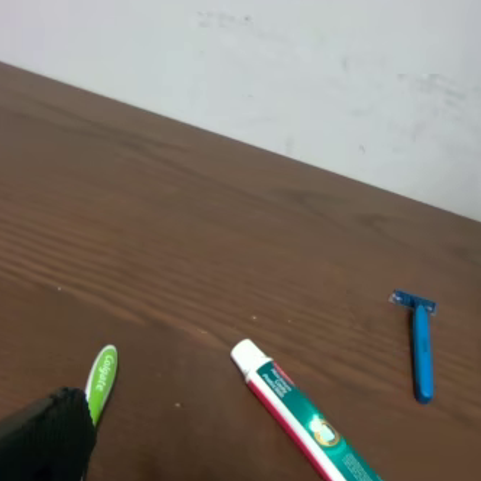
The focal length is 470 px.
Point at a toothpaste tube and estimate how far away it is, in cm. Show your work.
Location: (344, 468)
Opposite edges: (296, 443), (324, 417)
Size in the image = √((324 − 296)² + (443 − 417)²) = 38 px
Physical size ≈ 2.1 cm
Depth = focal length × physical size ÷ size in the image = 470 × 2.1 ÷ 38 = 26.0 cm
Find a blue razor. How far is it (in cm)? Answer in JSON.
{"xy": [423, 306], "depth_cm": 40.3}
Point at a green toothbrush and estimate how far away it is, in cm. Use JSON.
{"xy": [102, 377], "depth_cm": 26.1}
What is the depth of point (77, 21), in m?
0.564
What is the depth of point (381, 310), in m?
0.405
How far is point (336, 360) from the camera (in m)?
0.340
